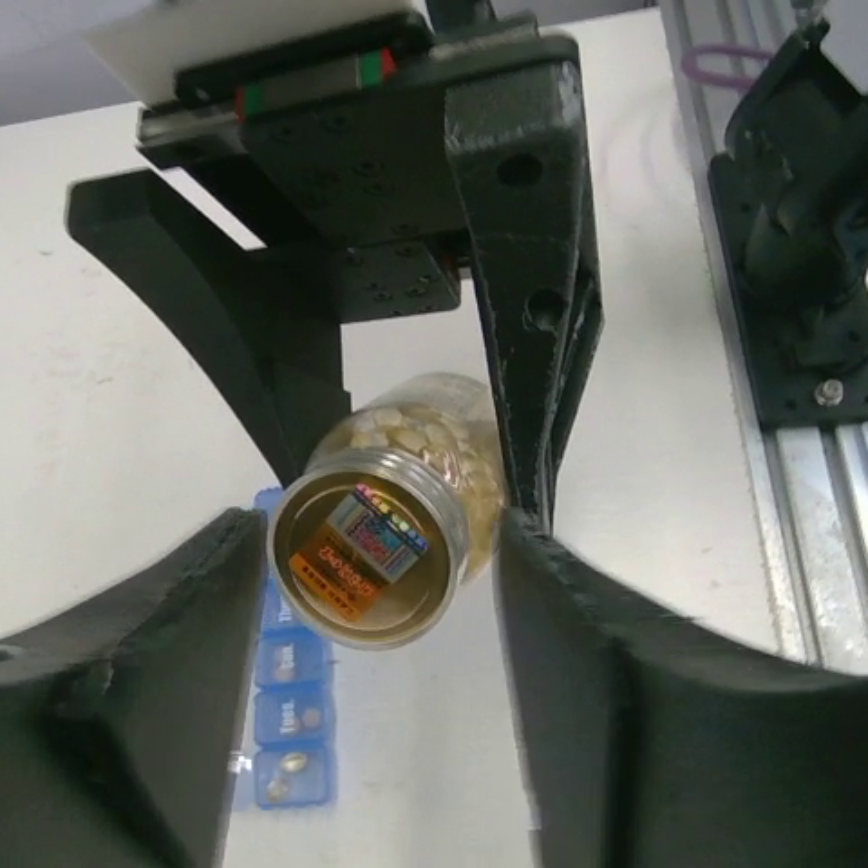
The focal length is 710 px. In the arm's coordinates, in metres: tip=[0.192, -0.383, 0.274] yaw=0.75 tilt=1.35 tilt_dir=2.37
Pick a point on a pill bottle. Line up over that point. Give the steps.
Pill bottle: at (389, 516)
Where the gripper would land: (377, 527)
Error right in the picture ≈ 0.006 m
Error up in the picture ≈ -0.003 m
Picture right, in the arm's axes = (cos(yaw), sin(yaw)) = (cos(0.75), sin(0.75)) = (0.732, 0.682)
Picture up, in the arm's axes = (-sin(yaw), cos(yaw)) = (-0.682, 0.732)
Move = error right × picture right + error up × picture up = 0.006 × (0.732, 0.682) + (-0.003) × (-0.682, 0.732) = (0.006, 0.002) m
Goal = tip + move = (0.192, -0.383) + (0.006, 0.002) = (0.198, -0.381) m
Length of the move = √(0.006² + 0.002²) = 0.006 m
Lined up already (within 0.02 m)? 0.006 < 0.02, so yes
